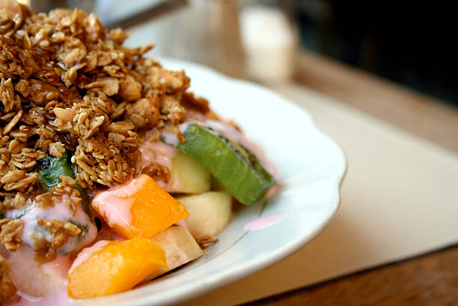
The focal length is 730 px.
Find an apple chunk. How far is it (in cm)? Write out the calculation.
Position in the image: (176, 248)
Edge pixels: (148, 280), (188, 230)
Span in pixels = √((188 - 148)² + (280 - 230)²) = 64 px
Real span ≈ 2.0 cm
Distance from the camera = focal length × real span / span in pixels = 730 × 2.0 / 64 = 22.8 cm
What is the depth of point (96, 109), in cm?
23.8
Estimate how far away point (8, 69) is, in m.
0.235
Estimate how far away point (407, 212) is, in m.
0.320
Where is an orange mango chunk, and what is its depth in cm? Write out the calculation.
Position in the image: (114, 267)
Edge pixels: (68, 283), (162, 250)
Span in pixels = √((162 - 68)² + (283 - 250)²) = 100 px
Real span ≈ 2.9 cm
Distance from the camera = focal length × real span / span in pixels = 730 × 2.9 / 100 = 21.2 cm
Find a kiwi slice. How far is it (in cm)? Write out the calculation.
Position in the image: (227, 163)
Edge pixels: (185, 130), (265, 193)
Span in pixels = √((265 - 185)² + (193 - 130)²) = 102 px
Real span ≈ 3.6 cm
Distance from the camera = focal length × real span / span in pixels = 730 × 3.6 / 102 = 25.8 cm
